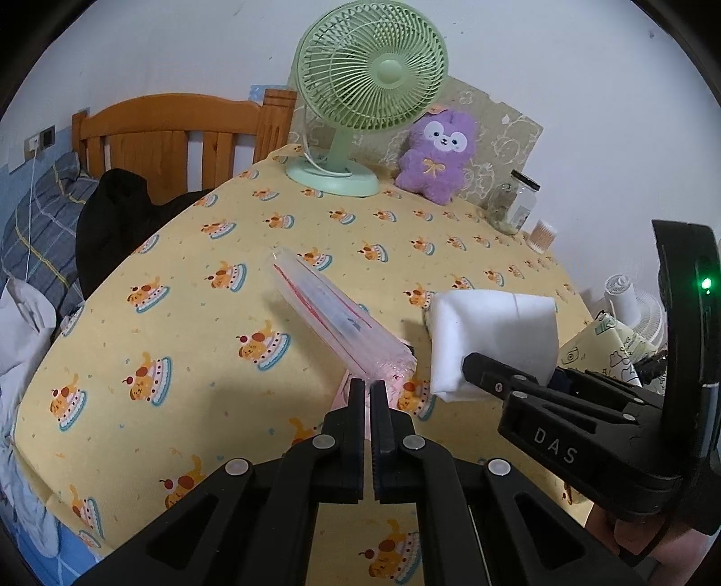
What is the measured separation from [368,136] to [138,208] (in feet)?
1.96

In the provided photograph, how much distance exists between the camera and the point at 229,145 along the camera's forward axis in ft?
1.77

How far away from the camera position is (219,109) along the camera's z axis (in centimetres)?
46.7

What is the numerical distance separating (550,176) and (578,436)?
2.371ft

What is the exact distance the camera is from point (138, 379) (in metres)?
0.14

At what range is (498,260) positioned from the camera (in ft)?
1.37

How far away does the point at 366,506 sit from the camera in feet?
0.43

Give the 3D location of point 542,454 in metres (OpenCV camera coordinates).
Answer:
(0.064, 0.049, 0.074)

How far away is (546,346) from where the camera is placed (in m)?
0.15

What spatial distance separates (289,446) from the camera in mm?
146

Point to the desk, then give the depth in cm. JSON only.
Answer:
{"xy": [181, 315], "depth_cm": 18.1}

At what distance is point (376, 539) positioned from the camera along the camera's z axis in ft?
0.39

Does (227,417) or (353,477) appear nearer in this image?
(353,477)

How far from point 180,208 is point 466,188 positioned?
0.76 metres

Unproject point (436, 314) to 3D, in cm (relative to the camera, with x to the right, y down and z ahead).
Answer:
(4.9, 0.0, 18.2)

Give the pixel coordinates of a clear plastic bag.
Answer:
[335, 322]

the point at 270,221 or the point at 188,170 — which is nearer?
the point at 270,221

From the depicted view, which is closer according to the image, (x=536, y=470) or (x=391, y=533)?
(x=391, y=533)

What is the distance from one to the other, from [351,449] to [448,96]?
0.66 metres
